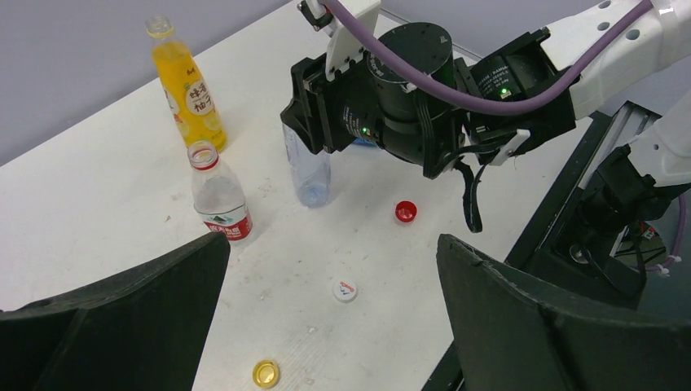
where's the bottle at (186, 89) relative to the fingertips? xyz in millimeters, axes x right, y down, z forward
(-211, -169, 332)
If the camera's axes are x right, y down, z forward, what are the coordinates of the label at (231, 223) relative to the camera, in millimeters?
(-144, 31, 454)
